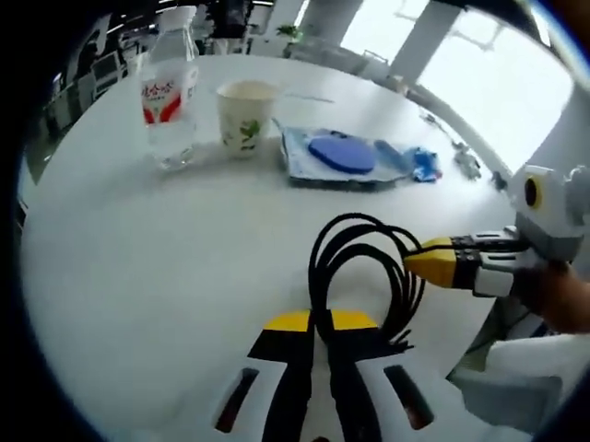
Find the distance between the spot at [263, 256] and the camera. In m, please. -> 0.160
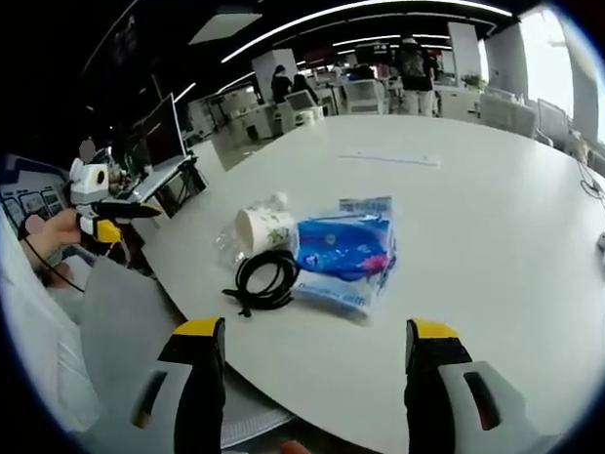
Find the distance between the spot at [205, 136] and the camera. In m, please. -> 4.722
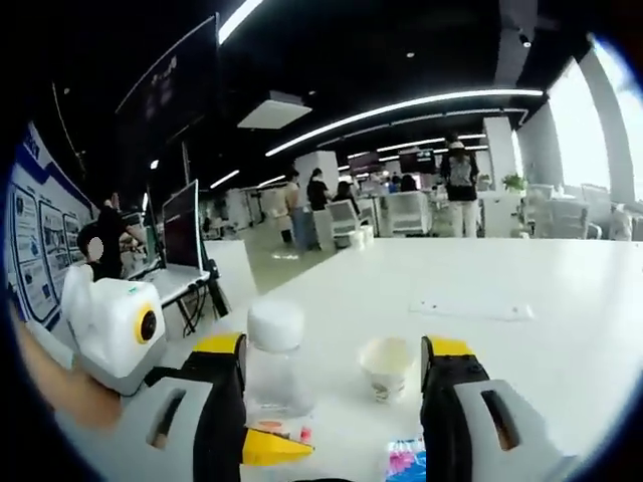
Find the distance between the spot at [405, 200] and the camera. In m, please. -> 2.584
